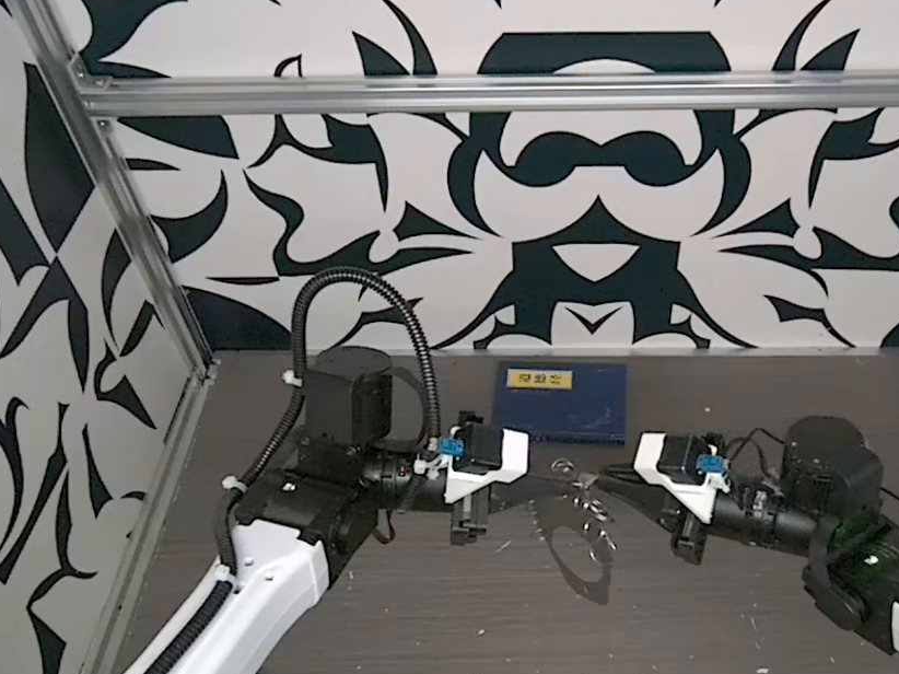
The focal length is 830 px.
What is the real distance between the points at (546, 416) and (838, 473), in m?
0.604
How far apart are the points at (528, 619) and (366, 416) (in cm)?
43.0
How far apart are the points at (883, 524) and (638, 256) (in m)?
0.612
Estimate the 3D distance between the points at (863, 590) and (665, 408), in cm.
57.2
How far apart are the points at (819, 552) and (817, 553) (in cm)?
0.2
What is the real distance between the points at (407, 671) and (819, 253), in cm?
77.4
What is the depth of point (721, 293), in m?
1.196
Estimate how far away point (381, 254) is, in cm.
114.1
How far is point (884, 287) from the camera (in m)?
1.200
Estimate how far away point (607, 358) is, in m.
1.222
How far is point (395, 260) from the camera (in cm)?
114.2
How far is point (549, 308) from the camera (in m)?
1.215
